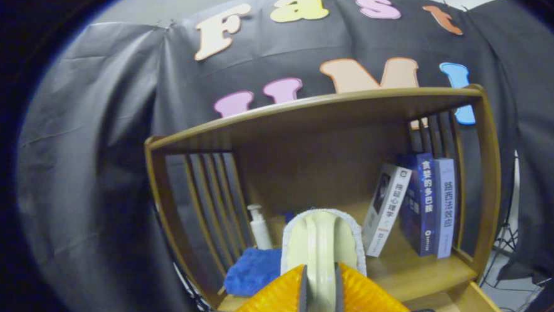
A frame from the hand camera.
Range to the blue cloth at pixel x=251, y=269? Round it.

~37 centimeters

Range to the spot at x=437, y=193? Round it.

~31 centimeters

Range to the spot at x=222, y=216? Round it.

~47 centimeters

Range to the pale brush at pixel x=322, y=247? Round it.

~12 centimeters

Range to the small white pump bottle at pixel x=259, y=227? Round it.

~54 centimeters

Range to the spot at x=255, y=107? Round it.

~66 centimeters

